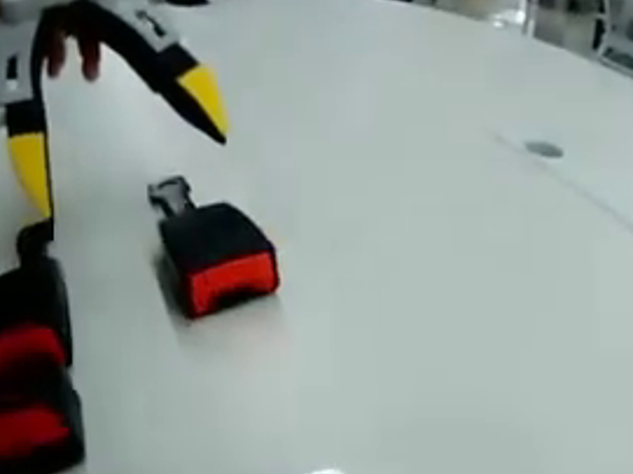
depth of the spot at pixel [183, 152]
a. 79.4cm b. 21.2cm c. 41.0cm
c
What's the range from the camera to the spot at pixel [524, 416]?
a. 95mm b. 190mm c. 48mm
b
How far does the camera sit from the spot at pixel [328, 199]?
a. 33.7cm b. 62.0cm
a
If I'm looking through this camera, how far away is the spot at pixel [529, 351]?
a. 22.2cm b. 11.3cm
a
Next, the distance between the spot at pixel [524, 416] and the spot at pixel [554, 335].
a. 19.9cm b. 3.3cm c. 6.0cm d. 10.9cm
c
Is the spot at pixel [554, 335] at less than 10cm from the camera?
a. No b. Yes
a
